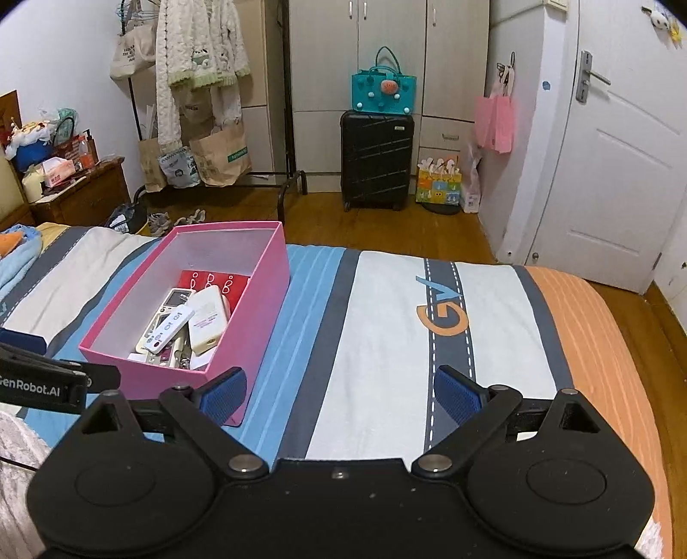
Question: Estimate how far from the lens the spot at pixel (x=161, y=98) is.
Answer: 1038 mm.

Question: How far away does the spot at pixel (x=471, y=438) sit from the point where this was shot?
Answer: 64 mm.

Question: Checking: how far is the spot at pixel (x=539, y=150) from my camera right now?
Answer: 960 mm.

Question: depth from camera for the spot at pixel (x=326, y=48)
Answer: 1244 mm.

